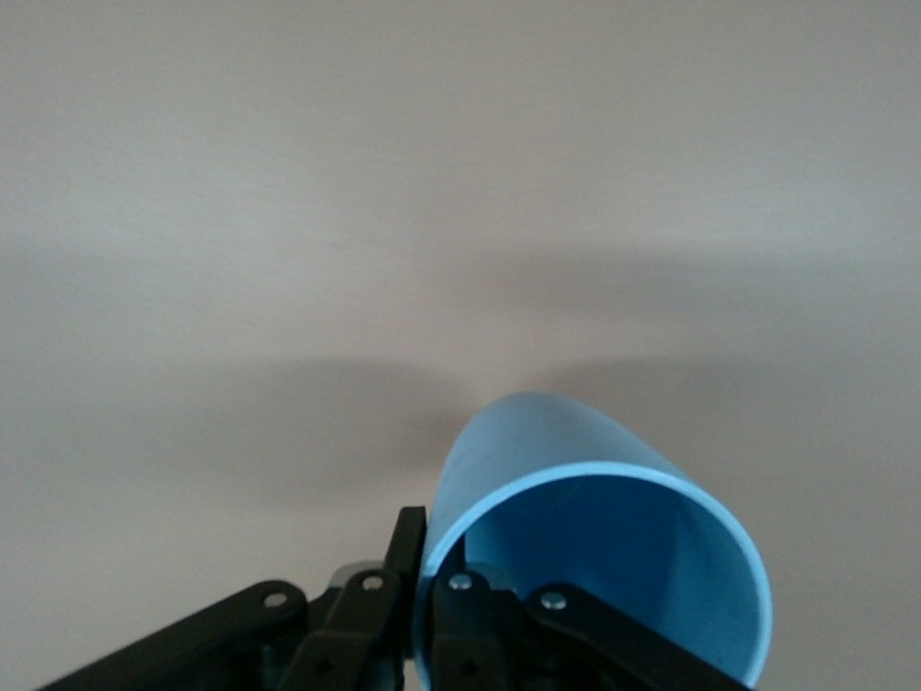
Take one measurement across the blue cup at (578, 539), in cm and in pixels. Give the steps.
Real size ≈ 7.0 cm
Opposite edges: (426, 540), (749, 539)
Size in pixels = √((749 − 426)² + (540 − 539)²) = 323 px
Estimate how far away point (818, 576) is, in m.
0.31
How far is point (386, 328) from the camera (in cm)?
27.9
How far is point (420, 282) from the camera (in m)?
0.28
